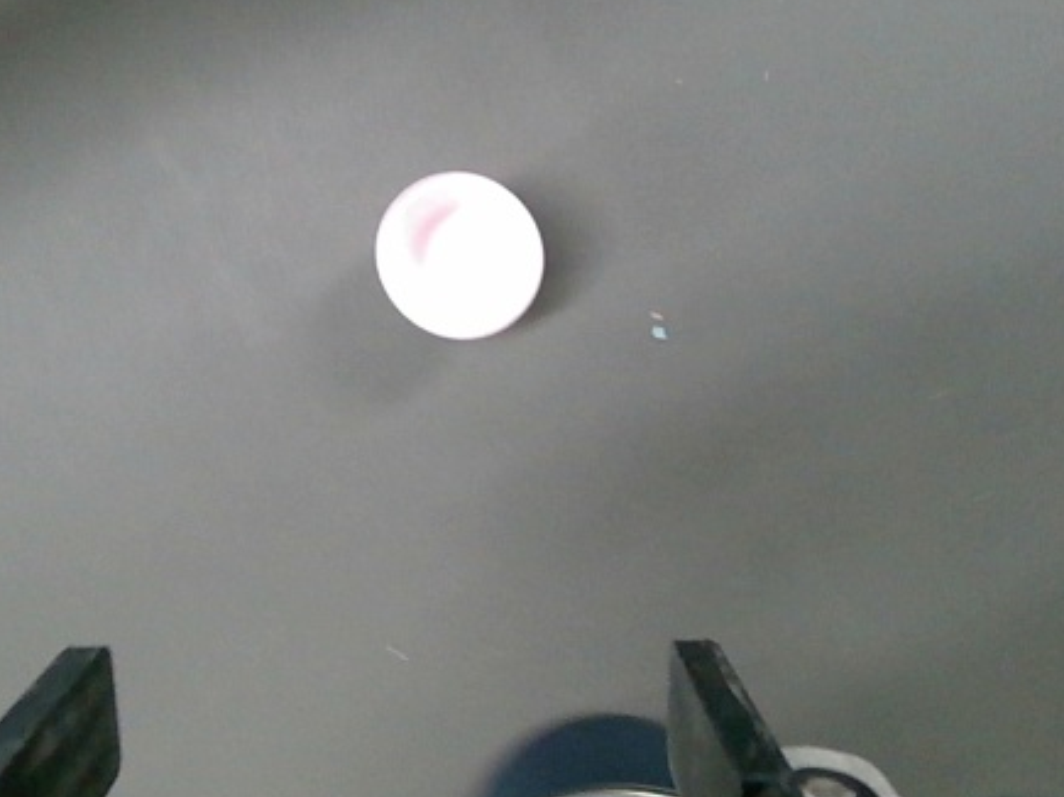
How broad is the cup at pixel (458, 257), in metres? 0.087
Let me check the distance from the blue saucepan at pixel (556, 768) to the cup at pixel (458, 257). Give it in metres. 0.285
